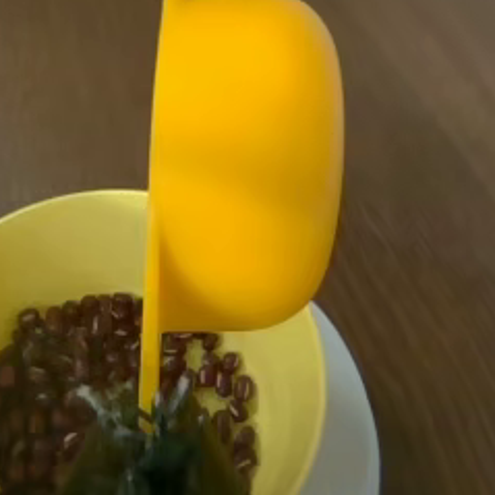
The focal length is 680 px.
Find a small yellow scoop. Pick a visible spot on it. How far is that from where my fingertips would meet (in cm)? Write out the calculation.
Where the fingertips would meet: pixel (160, 421), depth ≈ 9.5 cm
Small yellow scoop: pixel (247, 83), depth ≈ 9.9 cm
Forward = object depth − fingertip depth = 9.9 − 9.5 = 0.4 cm
Right of the fingertips ≈ 1.3 cm
Down from the fingertips ≈ -4.8 cm
Total distance = √(forward² + right² + down²) = √(0.4² + 1.3² + (-4.8)²) = 5.0 cm
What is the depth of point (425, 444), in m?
0.249
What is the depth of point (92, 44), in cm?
41.8
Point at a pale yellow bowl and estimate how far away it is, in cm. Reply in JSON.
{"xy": [59, 251], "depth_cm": 22.6}
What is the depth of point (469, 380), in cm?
26.6
